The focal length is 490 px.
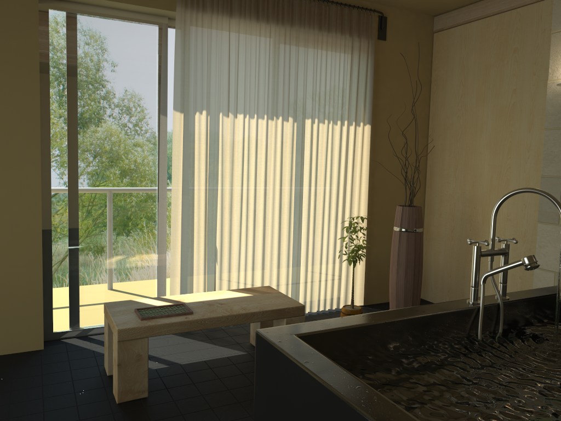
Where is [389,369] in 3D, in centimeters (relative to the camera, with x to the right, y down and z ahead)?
(34, 52, 153)

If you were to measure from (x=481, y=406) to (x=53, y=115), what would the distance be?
308 centimetres

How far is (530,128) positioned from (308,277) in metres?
2.06

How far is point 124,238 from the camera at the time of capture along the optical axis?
3.57 m

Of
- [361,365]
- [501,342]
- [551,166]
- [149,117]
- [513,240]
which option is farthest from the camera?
[149,117]

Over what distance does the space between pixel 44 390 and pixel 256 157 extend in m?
2.08

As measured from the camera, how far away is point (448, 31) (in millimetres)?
4346

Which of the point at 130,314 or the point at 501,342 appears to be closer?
the point at 501,342

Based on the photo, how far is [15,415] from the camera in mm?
2399

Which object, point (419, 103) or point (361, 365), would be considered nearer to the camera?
point (361, 365)

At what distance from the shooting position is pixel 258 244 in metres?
3.82

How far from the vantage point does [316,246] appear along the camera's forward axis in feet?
13.4

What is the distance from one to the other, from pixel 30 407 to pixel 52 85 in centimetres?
201

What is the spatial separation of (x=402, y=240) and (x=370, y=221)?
0.79 meters

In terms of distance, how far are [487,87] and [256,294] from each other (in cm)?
254

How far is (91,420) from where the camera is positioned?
93.4 inches

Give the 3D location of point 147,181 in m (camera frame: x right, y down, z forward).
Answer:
(-0.99, -0.16, 3.61)

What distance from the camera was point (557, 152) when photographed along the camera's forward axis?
3.13m

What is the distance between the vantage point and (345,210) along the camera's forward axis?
4173 millimetres

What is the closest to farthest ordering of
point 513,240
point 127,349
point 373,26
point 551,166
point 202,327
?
point 513,240 → point 127,349 → point 202,327 → point 551,166 → point 373,26

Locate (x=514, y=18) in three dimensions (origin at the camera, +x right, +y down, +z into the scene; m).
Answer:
(1.81, -1.43, 3.76)

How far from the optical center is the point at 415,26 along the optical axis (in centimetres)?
441

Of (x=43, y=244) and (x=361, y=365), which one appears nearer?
(x=361, y=365)
